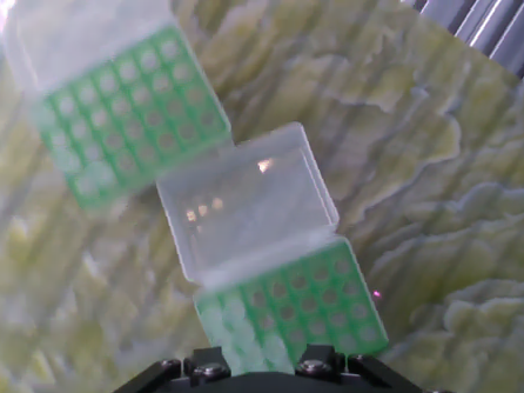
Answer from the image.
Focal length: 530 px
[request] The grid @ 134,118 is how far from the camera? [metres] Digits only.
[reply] 0.383
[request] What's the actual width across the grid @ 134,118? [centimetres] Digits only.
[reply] 8.7
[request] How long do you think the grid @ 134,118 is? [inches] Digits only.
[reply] 4.9
